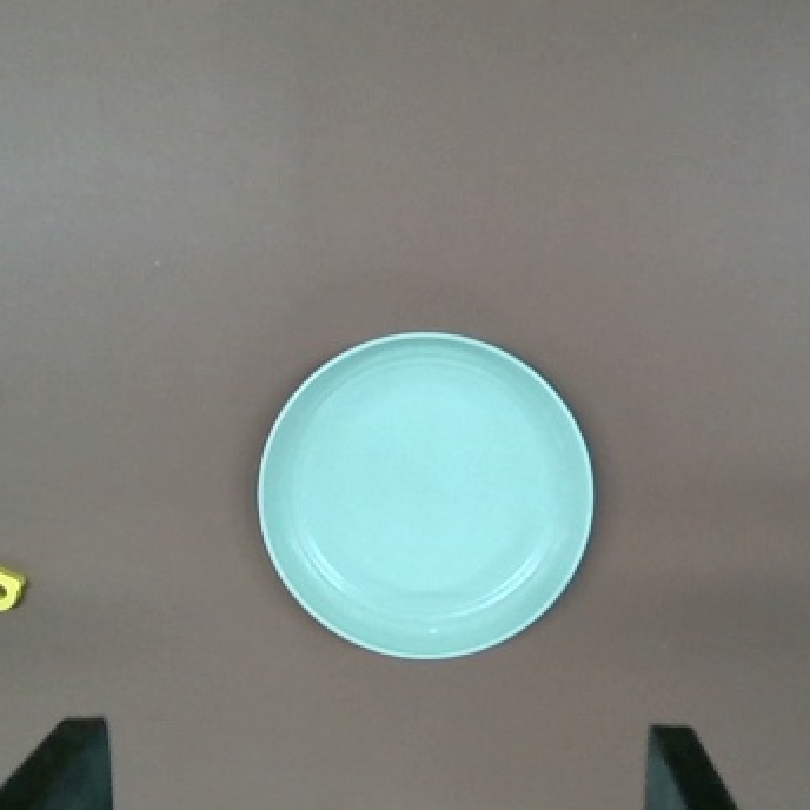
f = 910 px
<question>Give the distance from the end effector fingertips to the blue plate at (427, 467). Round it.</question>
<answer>0.39 meters away.</answer>
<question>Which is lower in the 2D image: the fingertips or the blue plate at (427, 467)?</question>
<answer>The fingertips are lower in the 2D image.</answer>
